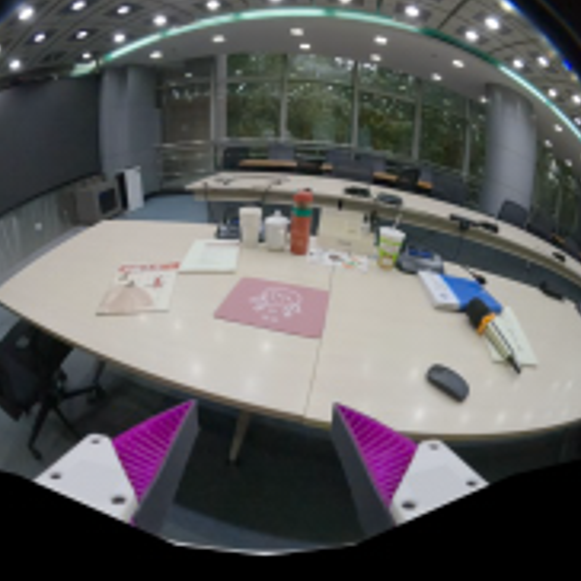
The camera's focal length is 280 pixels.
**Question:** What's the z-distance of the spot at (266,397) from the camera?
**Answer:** 18.6 inches.

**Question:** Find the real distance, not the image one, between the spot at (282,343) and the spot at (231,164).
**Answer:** 178.6 inches.

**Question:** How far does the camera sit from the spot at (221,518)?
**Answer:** 30.3 inches.

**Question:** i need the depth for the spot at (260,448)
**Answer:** 42.4 inches.

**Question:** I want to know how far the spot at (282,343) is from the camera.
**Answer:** 23.5 inches.

